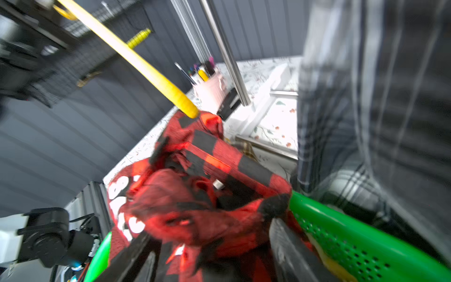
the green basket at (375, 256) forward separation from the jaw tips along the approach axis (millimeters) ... 19
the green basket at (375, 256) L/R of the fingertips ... right
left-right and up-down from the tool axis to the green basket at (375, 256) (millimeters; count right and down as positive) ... [136, 60]
